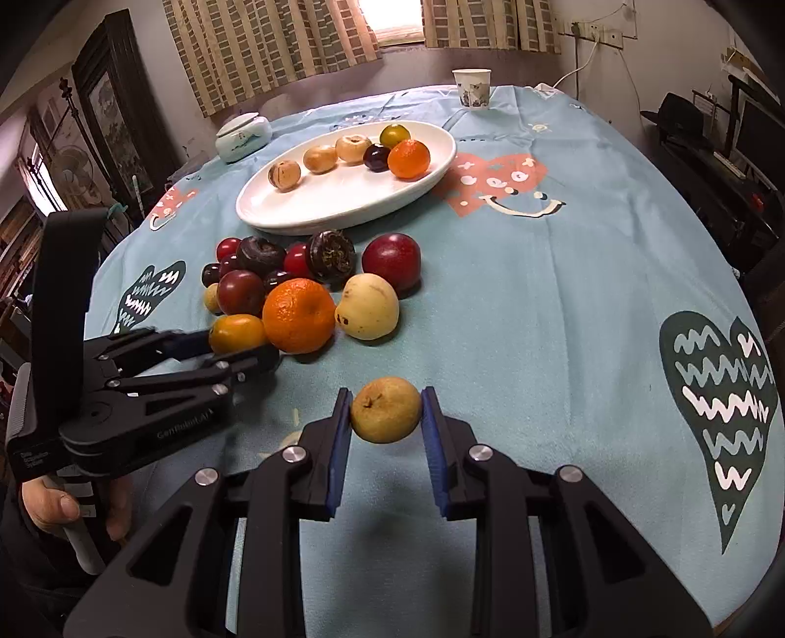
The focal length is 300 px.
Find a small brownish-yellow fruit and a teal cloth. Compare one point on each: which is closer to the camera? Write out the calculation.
Small brownish-yellow fruit: pixel (386, 410), depth ≈ 10.4 cm
Teal cloth: pixel (540, 319), depth ≈ 16.7 cm
Comparison: 10.4 < 16.7
Answer: small brownish-yellow fruit
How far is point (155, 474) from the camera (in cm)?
14.6
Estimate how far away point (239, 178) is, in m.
0.445
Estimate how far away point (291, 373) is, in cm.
18.3
